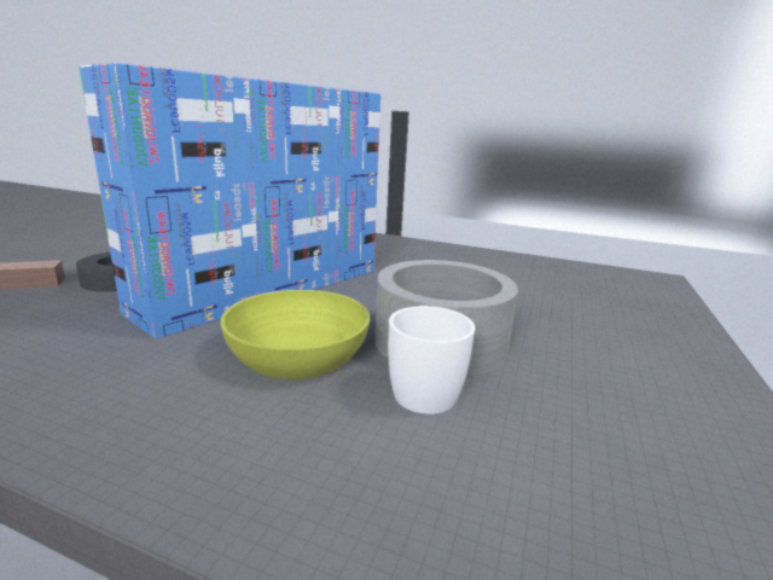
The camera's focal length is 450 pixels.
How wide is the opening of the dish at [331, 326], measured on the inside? about 91 mm
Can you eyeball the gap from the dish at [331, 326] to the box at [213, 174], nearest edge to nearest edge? about 34 mm
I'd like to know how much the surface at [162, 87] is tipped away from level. about 90°
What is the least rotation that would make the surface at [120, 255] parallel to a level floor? about 90°
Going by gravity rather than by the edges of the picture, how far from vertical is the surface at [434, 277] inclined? about 0°
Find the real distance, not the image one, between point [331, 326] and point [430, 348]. about 123 mm
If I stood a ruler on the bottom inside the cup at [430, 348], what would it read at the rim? about 44 mm
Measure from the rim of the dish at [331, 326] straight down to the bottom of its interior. about 24 mm
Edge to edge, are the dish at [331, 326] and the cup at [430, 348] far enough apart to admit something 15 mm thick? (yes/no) yes
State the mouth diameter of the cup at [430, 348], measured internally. about 43 mm
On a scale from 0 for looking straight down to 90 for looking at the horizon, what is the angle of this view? about 69°
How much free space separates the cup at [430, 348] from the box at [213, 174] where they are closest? about 150 mm
